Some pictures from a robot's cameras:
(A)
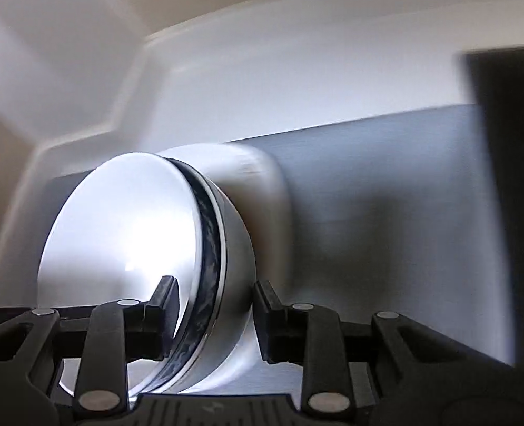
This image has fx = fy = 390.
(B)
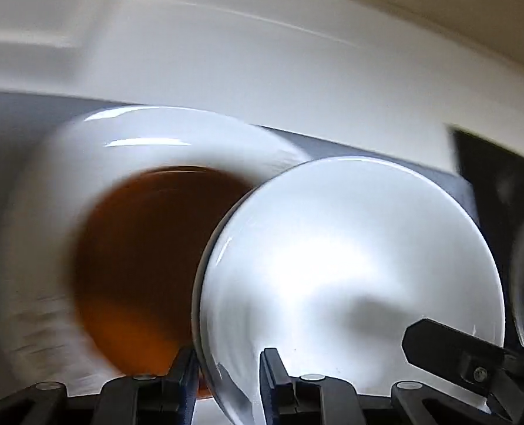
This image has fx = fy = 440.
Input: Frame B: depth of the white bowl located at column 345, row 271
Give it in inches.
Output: It's 7 inches away.
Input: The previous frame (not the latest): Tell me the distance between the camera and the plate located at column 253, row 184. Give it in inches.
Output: It's about 12 inches away.
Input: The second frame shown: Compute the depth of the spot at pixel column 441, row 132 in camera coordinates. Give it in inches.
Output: About 17 inches from the camera.
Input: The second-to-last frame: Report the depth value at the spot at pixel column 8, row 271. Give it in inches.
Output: It's roughly 16 inches from the lens.
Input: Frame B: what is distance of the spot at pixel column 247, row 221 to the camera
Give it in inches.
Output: It's roughly 6 inches from the lens.
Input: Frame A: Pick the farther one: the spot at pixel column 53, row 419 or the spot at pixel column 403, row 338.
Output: The spot at pixel column 403, row 338, it's more distant.
